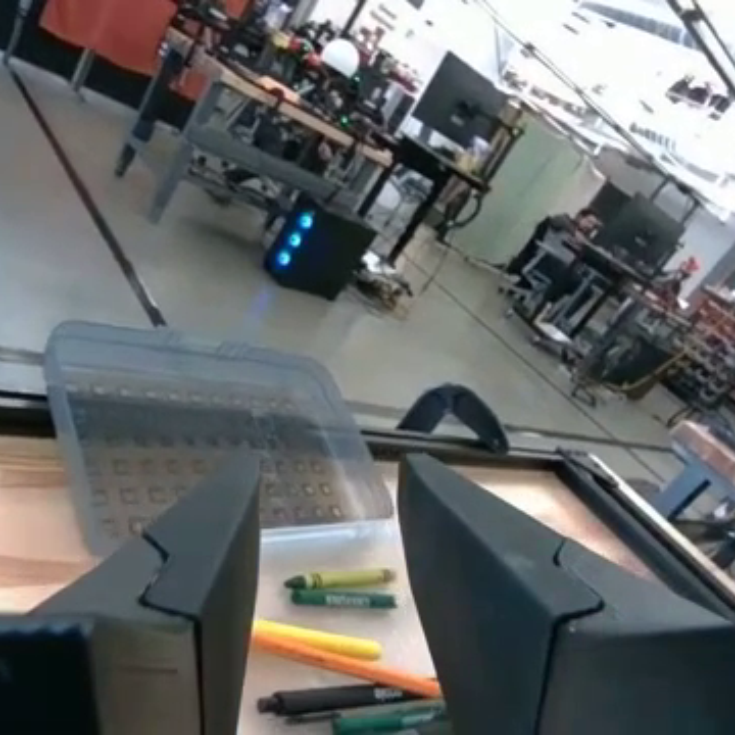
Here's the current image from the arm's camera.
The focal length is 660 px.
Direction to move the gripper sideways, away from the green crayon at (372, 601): left.
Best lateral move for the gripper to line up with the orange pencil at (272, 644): left.
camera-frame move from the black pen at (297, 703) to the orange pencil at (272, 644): 11 mm left, 17 mm up and 24 mm forward
